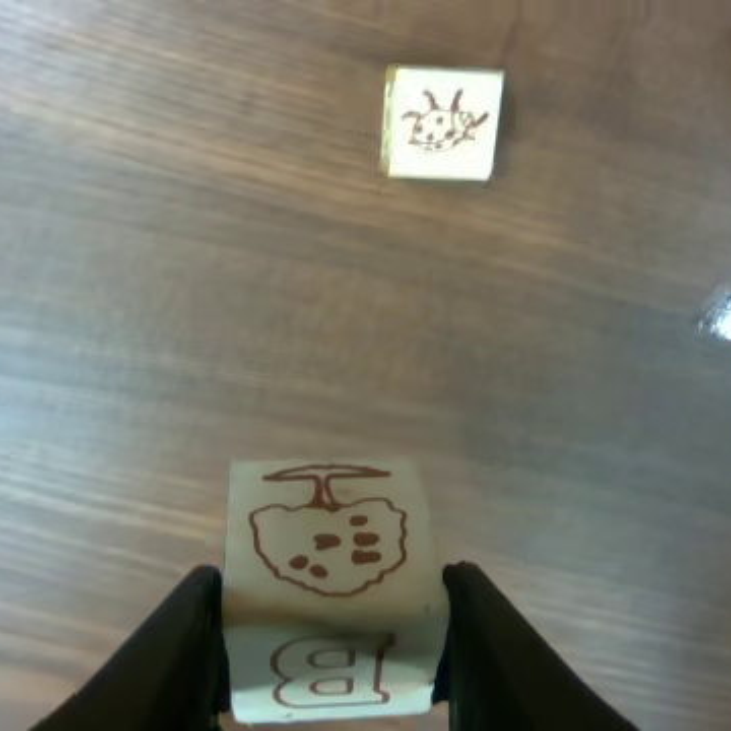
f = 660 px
**Question:** To grasp the pale wooden cube seen at (441, 100), what opening width is needed (millimeters)?
**Answer:** I'd put it at 33 millimetres.

**Question:** How far is the brown sketch seen at (327, 545) away from the pale wooden cube seen at (441, 100) (millimeters)?
**Answer:** About 141 millimetres.

